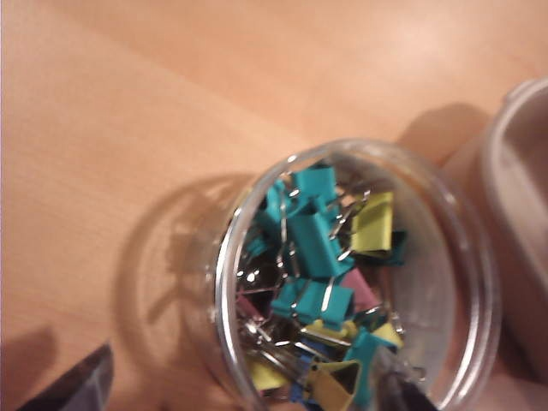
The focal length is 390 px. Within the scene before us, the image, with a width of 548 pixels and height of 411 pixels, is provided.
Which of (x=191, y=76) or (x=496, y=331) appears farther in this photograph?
(x=191, y=76)

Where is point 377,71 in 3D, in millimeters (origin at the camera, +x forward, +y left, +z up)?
(218, -54, 76)

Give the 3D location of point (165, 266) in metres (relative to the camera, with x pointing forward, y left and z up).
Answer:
(0.157, 0.046, -0.024)

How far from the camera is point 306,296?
0.132 metres

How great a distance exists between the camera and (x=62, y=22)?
15.6 cm

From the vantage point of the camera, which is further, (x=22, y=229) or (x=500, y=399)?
(x=500, y=399)

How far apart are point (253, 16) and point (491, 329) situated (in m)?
0.172

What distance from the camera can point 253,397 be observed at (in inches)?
3.89

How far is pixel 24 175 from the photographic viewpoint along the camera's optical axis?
0.467ft

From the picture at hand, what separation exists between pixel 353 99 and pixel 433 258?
0.095 m

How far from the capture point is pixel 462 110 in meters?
0.240

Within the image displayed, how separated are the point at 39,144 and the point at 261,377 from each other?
0.117 meters

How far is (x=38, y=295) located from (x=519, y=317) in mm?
214

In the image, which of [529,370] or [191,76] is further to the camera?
[529,370]

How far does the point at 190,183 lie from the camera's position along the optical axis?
166 millimetres

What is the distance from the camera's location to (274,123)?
0.187 m

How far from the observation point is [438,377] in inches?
5.67

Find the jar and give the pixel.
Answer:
[342,283]
